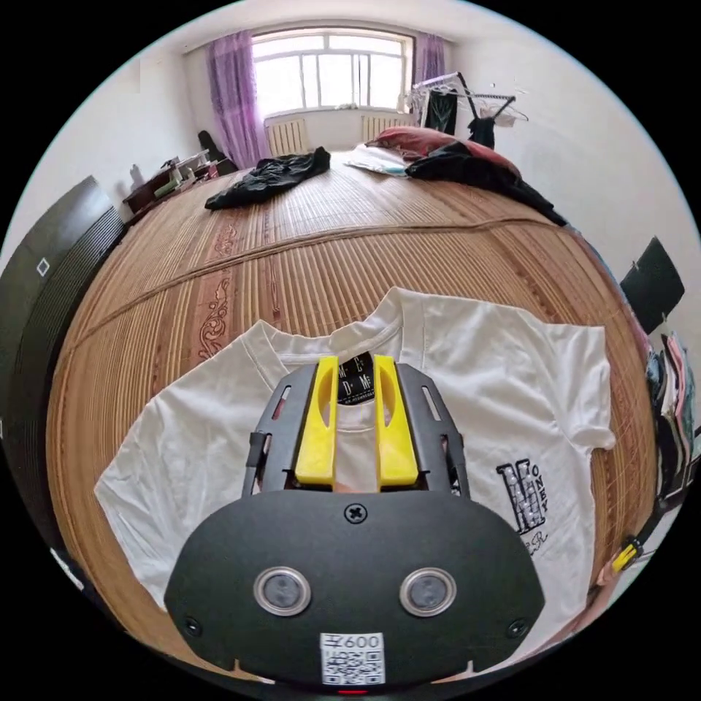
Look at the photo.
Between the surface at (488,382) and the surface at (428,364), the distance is 12.9 cm.
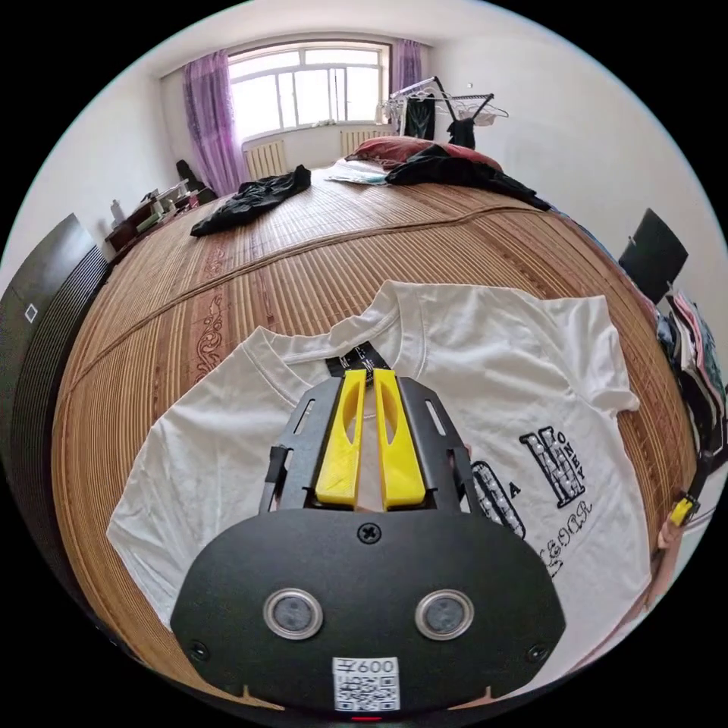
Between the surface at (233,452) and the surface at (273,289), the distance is 37.5 cm.
